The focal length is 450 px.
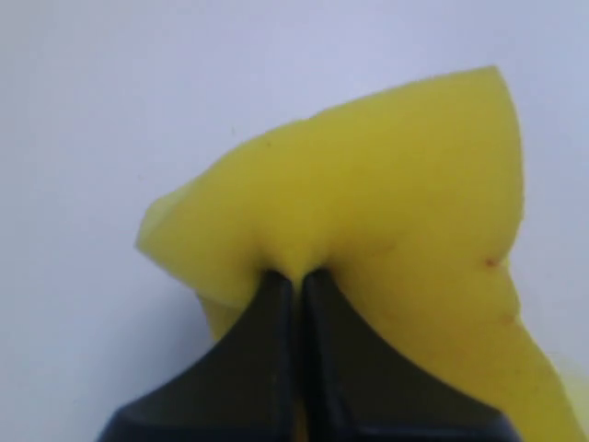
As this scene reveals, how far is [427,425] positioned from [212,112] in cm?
22.4

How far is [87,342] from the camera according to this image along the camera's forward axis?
0.25 metres

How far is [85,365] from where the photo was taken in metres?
0.24

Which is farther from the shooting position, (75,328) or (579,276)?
(75,328)

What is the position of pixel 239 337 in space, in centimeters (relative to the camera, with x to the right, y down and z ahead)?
(-1.0, 2.6, 8.6)

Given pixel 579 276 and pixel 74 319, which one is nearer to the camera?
pixel 579 276

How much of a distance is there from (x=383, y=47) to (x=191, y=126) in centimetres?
11.3

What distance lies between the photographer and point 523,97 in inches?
7.88

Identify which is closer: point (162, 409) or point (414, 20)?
point (162, 409)

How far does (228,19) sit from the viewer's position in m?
0.27

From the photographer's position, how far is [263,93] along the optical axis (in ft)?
0.81

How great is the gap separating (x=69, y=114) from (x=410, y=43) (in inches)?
8.50

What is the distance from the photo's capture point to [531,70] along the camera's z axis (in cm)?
20.2

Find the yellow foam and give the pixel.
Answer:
[386, 184]

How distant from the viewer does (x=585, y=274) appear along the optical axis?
0.573 ft

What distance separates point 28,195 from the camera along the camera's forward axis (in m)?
0.29

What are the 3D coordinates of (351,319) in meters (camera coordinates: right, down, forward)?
(0.012, 0.025, 0.095)

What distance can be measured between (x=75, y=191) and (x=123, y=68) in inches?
3.28
